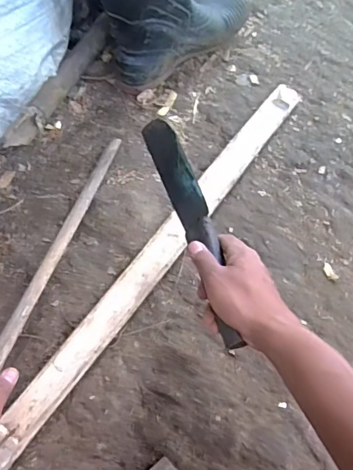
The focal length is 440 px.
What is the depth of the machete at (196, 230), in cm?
52.1
